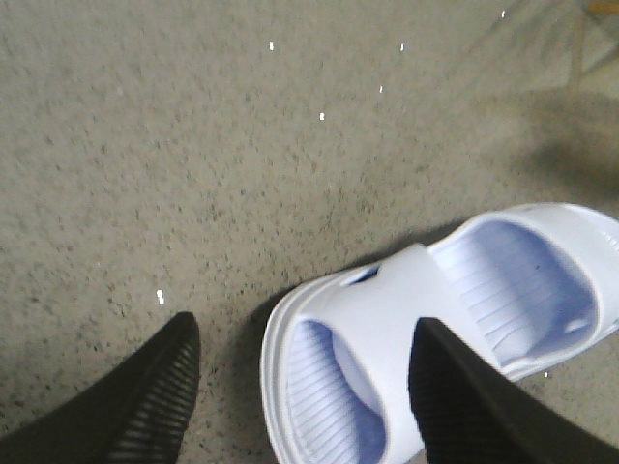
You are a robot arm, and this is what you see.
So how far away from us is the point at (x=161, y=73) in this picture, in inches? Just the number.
12.4
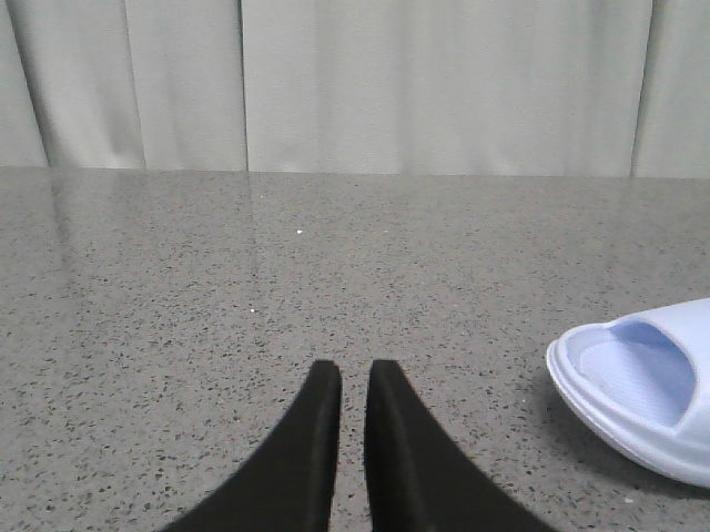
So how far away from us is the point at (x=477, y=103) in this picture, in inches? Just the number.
23.7
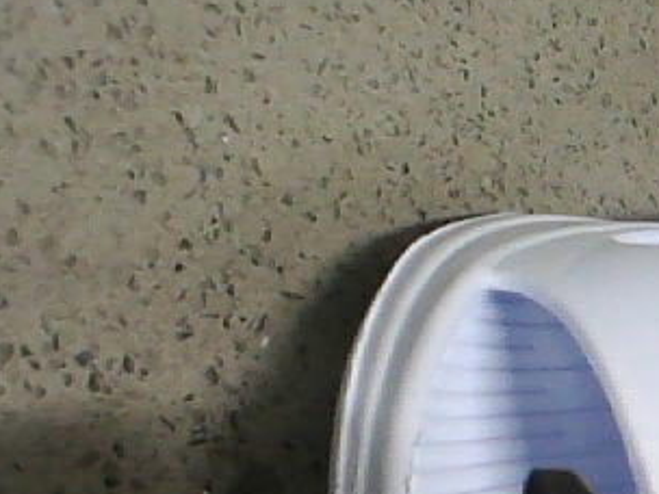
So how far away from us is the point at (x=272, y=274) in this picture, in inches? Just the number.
7.4
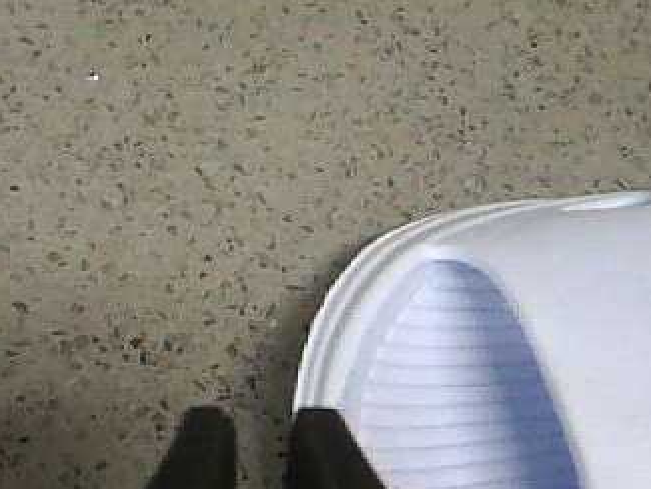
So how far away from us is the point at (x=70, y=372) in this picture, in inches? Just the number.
8.2
